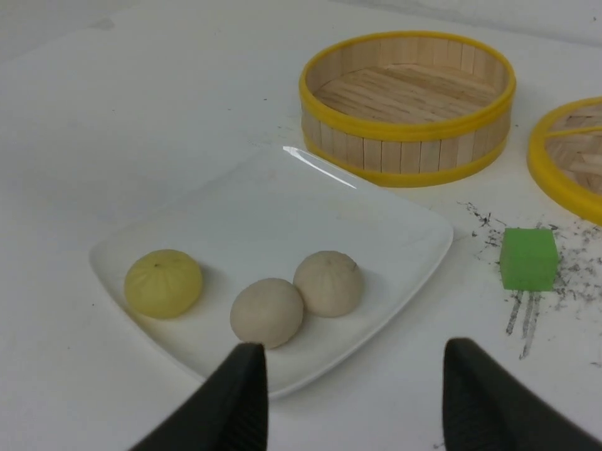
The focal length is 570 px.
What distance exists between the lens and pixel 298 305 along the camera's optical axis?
39.7 cm

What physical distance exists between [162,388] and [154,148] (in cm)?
32.7

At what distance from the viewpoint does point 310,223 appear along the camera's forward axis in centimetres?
51.0

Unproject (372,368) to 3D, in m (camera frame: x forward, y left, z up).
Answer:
(0.389, -0.049, -0.099)

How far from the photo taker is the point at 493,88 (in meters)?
0.61

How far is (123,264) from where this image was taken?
0.49m

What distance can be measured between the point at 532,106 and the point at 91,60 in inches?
24.35

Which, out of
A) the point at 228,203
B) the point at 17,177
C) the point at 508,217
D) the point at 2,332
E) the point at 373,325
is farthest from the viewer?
the point at 17,177

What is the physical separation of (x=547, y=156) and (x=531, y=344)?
218mm

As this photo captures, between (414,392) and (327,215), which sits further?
(327,215)

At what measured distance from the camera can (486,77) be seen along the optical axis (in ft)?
2.06

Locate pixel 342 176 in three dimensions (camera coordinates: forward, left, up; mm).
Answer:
(539, -39, 46)

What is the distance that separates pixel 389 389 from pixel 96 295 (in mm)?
250

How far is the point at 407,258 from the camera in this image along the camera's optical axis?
461 mm

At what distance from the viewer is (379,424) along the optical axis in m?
0.36

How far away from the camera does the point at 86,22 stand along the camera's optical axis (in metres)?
0.99

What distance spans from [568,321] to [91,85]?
2.183ft

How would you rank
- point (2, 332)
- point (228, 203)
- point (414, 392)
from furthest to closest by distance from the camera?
1. point (228, 203)
2. point (2, 332)
3. point (414, 392)

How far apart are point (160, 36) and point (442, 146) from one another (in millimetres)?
568

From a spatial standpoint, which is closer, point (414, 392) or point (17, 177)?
point (414, 392)

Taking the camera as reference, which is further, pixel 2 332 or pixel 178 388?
pixel 2 332

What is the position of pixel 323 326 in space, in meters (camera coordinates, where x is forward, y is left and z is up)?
(0.416, -0.017, -0.074)

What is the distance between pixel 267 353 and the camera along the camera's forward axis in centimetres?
40.1
